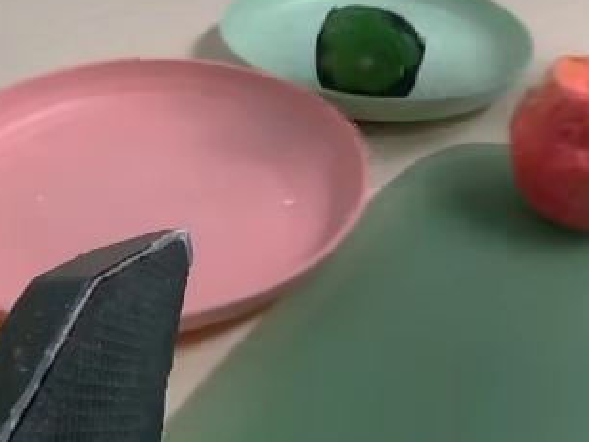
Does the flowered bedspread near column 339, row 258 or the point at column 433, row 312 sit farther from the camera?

I can't spot any flowered bedspread.

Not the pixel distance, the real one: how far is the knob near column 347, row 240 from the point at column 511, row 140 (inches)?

I don't see a knob.

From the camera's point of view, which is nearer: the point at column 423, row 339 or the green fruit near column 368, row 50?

the point at column 423, row 339

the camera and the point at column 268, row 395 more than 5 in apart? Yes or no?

yes

